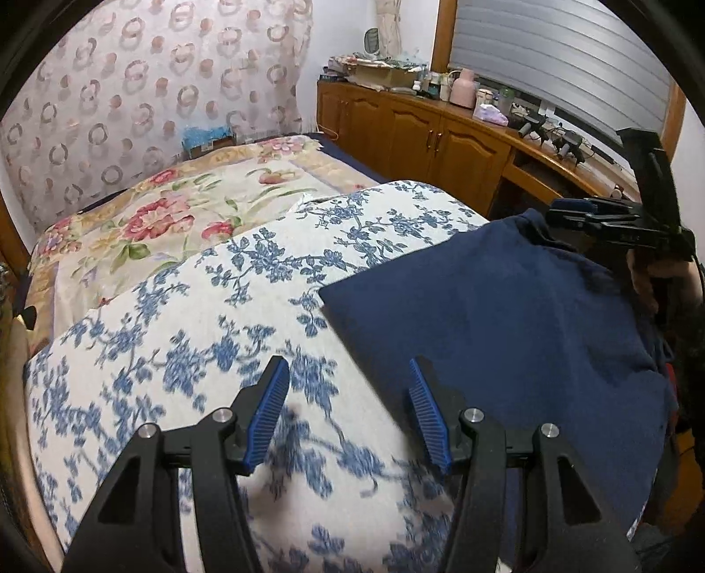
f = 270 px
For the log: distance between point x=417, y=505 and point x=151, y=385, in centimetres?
Close to 17.6 centimetres.
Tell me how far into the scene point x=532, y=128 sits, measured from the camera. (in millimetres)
Depth: 855 millimetres.
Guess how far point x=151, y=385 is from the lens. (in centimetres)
13.5 centimetres or so.
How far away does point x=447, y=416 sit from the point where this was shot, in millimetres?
Around 76 millimetres.
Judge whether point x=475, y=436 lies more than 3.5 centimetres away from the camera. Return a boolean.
True
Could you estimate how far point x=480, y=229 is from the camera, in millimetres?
237 millimetres or so.
